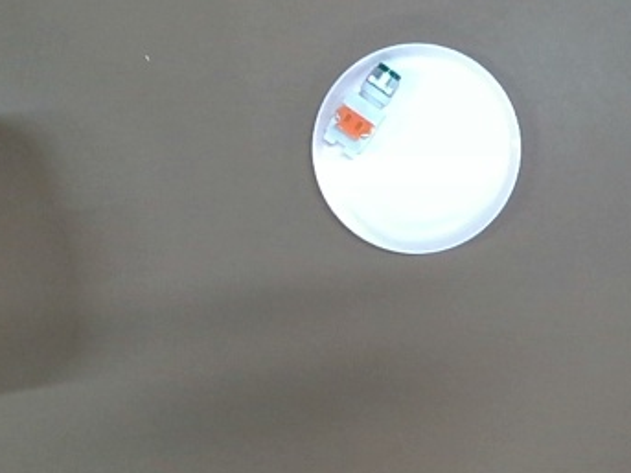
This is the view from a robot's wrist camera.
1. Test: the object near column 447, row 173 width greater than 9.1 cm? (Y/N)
Y
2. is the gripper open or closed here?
Can't tell, no gripper fingers are clearly visible in the frame.
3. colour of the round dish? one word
White
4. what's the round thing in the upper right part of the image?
It's a shallow round dish or lid with a raised rim.
